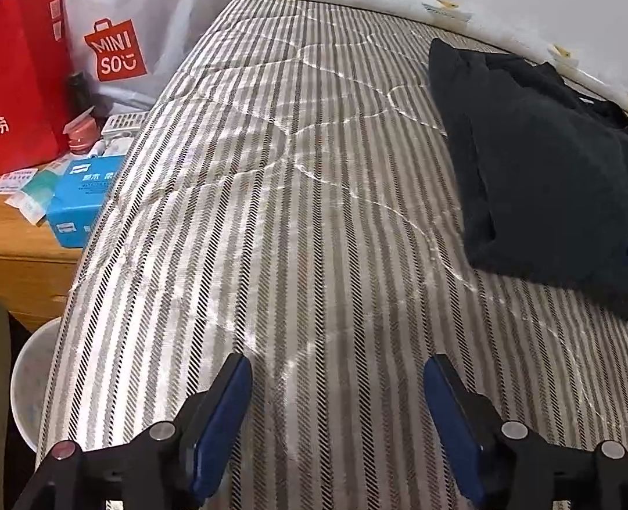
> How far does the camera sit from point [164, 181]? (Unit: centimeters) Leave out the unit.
18.4
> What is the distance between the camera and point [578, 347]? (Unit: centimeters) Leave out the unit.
14.9
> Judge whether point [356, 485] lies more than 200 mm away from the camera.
nope
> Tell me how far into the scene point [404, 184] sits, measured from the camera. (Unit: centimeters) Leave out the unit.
20.6
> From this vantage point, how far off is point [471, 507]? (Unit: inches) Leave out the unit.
4.1
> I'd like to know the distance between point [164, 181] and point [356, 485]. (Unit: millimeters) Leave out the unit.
175
